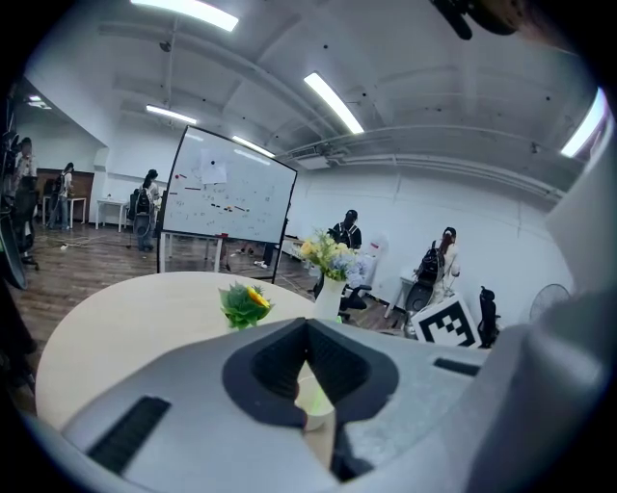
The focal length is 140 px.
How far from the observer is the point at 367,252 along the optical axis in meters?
2.765

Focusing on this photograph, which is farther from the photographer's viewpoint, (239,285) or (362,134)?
(362,134)

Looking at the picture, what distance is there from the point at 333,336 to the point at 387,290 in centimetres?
303.0

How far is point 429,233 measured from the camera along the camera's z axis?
216.2 cm

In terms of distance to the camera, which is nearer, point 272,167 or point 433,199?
point 272,167

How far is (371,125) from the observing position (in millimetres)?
2278

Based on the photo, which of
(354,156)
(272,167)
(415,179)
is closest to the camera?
(272,167)

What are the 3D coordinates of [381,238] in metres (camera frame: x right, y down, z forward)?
(1.436, -0.151, 2.656)

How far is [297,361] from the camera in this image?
0.088 metres

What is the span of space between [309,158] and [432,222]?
3156 mm

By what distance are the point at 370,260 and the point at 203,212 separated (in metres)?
2.669

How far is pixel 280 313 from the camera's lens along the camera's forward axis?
56.0 cm

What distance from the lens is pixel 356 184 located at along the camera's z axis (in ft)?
10.505

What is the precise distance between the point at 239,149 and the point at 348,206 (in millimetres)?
2692

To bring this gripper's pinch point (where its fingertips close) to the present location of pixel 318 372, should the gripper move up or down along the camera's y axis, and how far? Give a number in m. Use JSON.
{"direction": "down", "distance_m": 0.035}

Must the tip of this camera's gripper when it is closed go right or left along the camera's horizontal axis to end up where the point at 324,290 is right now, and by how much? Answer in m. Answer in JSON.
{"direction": "right", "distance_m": 0.046}

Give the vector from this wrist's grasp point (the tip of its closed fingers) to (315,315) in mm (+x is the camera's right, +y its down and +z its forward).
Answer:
(19, 176, 343)

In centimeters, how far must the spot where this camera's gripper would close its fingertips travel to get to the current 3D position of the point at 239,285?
34.4

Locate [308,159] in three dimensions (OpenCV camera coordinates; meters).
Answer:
(0.012, -2.296, 3.510)

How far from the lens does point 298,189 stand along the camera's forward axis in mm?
4455

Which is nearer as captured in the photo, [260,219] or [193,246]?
[260,219]

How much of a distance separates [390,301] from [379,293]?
0.289 m

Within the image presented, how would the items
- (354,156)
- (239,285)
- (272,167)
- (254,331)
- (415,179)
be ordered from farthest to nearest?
(354,156) > (415,179) > (272,167) > (239,285) > (254,331)

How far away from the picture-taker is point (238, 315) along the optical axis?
12.27 inches

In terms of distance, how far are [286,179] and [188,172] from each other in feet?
3.132

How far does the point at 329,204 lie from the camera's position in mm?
3650

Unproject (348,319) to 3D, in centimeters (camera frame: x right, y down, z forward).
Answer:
(57.5, 103.2, 188.0)
